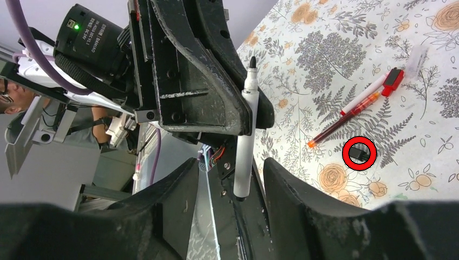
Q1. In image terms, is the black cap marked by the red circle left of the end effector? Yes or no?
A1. No.

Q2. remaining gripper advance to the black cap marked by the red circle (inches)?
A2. 3.2

